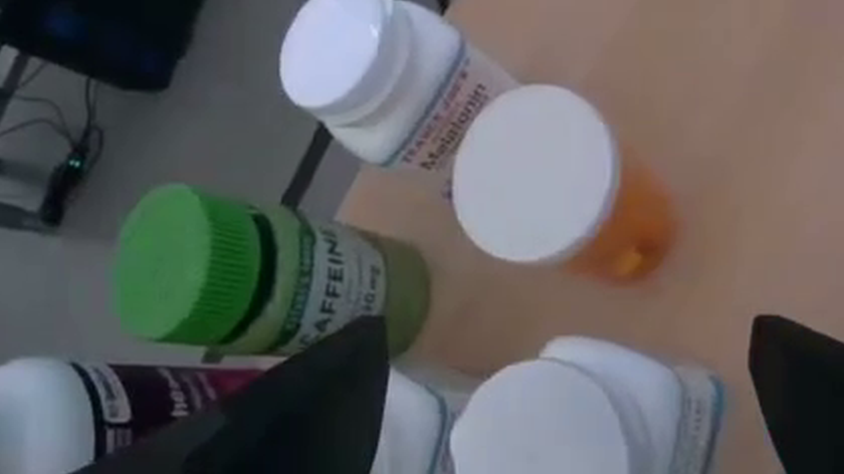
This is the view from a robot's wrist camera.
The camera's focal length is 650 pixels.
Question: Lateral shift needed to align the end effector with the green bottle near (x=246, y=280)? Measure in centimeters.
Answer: 8.2cm left

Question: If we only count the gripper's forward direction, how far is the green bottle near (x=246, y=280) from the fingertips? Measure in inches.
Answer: Around 2.5in

